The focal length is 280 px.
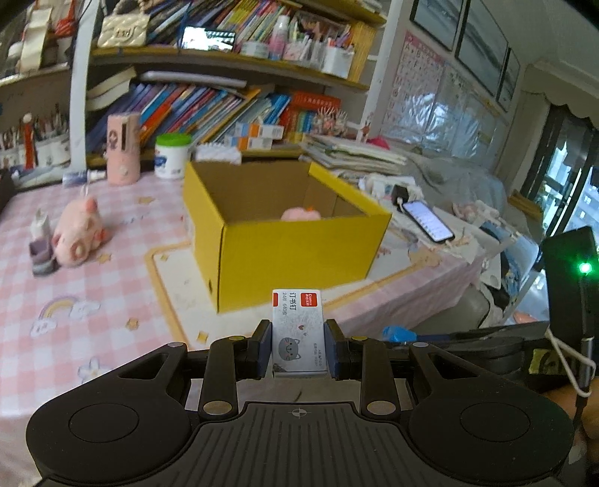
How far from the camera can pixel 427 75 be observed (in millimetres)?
1384

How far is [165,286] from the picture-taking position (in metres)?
0.34

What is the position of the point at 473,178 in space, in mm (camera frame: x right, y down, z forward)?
(1485, -691, 2022)

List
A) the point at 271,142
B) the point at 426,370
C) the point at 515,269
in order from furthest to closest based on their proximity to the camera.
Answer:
the point at 515,269 → the point at 271,142 → the point at 426,370

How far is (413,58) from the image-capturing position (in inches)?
49.06

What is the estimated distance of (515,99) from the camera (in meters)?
2.27

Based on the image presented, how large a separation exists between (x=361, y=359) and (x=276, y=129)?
2.886ft

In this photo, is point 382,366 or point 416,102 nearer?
point 382,366

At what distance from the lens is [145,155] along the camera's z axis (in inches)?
25.22

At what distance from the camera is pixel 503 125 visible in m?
2.44

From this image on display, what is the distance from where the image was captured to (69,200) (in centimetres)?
45.3

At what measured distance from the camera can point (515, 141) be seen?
2.71m

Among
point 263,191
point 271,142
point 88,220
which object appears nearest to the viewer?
point 88,220

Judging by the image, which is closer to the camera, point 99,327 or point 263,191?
point 99,327

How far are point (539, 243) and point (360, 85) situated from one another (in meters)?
3.25

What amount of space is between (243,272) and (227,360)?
0.23 m

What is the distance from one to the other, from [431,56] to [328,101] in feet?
3.45

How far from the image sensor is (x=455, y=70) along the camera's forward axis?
147.7 centimetres

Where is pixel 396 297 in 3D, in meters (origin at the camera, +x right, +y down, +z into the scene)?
(0.155, 0.063, 0.434)

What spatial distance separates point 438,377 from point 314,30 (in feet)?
3.09

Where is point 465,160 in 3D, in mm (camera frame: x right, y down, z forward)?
(1630, -969, 2303)

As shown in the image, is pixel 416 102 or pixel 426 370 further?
pixel 416 102

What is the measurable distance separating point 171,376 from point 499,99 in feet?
11.19
